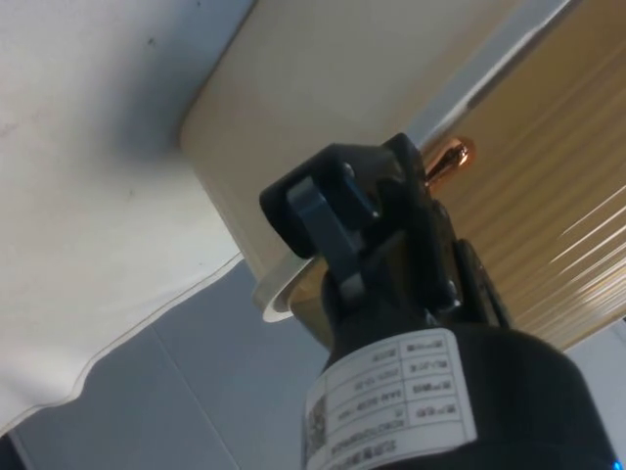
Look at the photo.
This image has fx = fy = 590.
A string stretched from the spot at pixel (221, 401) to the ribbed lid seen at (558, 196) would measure 132 centimetres.
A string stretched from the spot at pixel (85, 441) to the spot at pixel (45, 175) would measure 138 centimetres.
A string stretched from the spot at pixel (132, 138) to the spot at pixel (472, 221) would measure 21 centimetres.
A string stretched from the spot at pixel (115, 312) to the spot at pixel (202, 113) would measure 29 centimetres.
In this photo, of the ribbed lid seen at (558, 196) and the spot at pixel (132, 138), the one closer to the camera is the ribbed lid seen at (558, 196).
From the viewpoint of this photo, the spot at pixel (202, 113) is 34 centimetres away.
